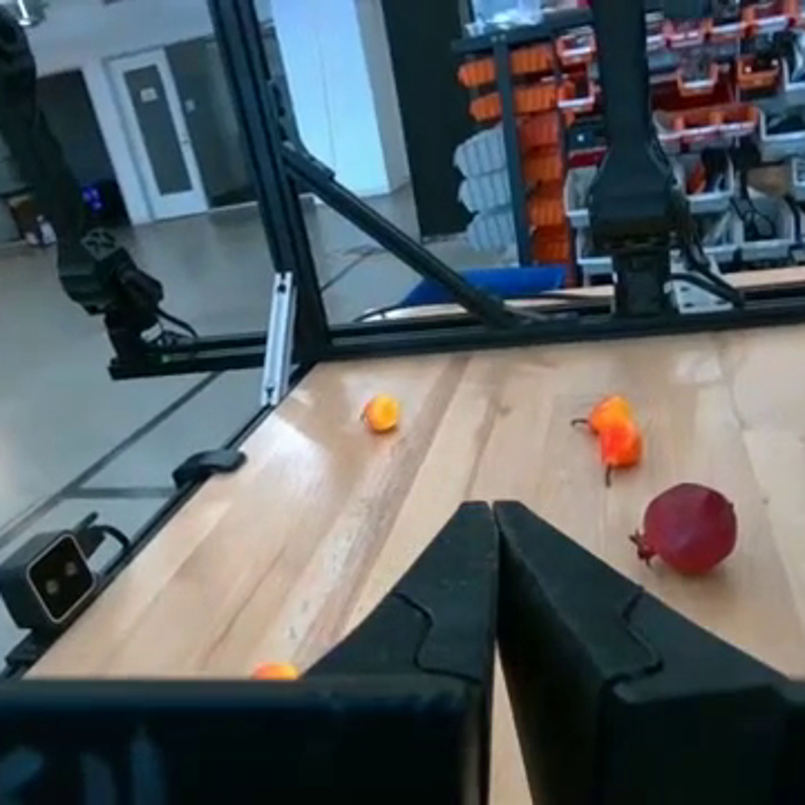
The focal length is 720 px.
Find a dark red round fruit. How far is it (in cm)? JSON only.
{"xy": [689, 517], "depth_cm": 38.5}
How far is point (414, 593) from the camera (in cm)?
7.3
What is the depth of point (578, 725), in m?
0.06
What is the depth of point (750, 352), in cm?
65.5
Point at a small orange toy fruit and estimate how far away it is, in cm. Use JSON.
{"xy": [381, 410], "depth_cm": 63.7}
